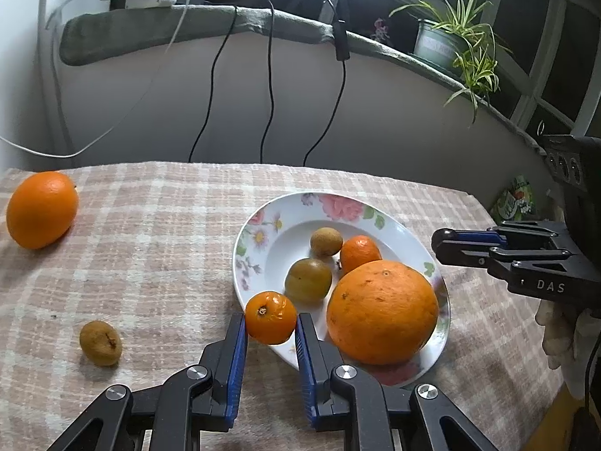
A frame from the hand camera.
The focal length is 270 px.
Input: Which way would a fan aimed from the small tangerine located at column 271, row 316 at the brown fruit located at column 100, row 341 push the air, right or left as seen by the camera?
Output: left
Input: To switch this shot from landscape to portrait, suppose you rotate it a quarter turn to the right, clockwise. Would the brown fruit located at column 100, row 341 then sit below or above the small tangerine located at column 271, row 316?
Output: above
